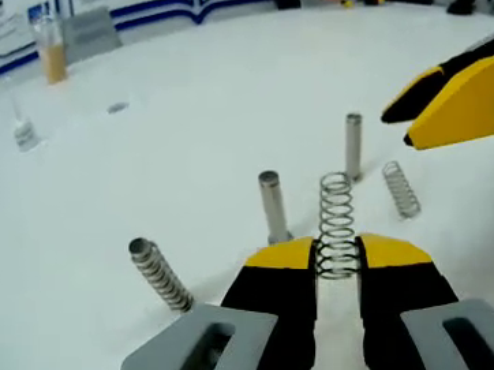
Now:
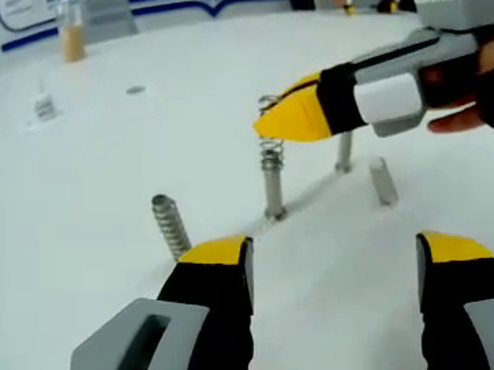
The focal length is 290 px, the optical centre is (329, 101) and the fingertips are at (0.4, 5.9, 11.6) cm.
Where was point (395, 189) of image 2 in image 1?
[415, 197]
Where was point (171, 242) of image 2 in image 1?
[160, 291]
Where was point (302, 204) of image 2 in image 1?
[310, 223]
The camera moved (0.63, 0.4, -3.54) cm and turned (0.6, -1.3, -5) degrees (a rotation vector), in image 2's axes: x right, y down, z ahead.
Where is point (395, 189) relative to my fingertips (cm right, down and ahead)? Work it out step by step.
Match in image 1: (415, 197)
Lens distortion: small
Corrected for the turn = (415, 197) rotated by (-0.6, 1.3, 5) degrees = (414, 209)
Disparity in y = 209 - 189 = 20 px
Pixels from centre = 209 - 101 = 108 px
Depth = (focal length * move down - pixels from centre * move ahead) / disparity = (290 * 0.4 - 108 * (-3.54)) / 20 = (116 - (-382.32)) / 20 = 498.32 / 20 = 24.9 cm
Right of the camera ~ 6.0 cm
Down from the camera ~ 8.0 cm
From the fingertips = (right, down, depth) - fingertips = (6.0, 8.0, 24.9) - (0.4, 5.9, 11.6) = (5.6, 2.1, 13.3) cm
Between the fingers? no
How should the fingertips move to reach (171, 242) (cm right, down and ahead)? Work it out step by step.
Match in image 1: (160, 291)
Lens distortion: too large to triangulate
Estimated depth ~ 14.8 cm
Right of the camera ~ -10.0 cm
Down from the camera ~ 8.9 cm
From the fingertips = (right, down, depth) - fingertips = (-10.0, 8.9, 14.8) - (0.4, 5.9, 11.6) = (-10.4, 3.0, 3.2) cm
Between the fingers? no
